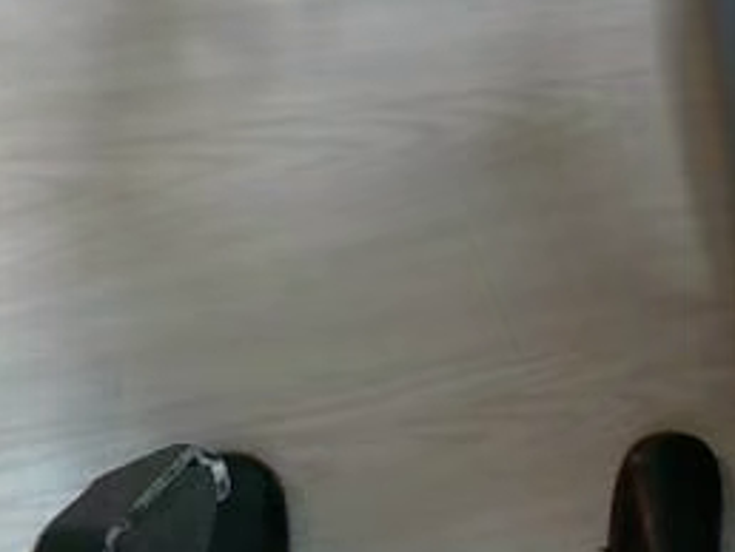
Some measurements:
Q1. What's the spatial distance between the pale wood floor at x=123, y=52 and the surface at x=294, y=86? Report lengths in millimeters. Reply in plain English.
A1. It comes to 95 millimetres.

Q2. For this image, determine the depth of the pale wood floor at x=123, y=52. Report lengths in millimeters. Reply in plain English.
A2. About 658 millimetres from the camera.

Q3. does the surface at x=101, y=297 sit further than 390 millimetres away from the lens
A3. yep

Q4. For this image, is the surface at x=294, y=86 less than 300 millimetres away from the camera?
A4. nope

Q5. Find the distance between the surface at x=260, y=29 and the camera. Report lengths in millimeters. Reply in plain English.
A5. The camera is 669 millimetres from the surface at x=260, y=29.

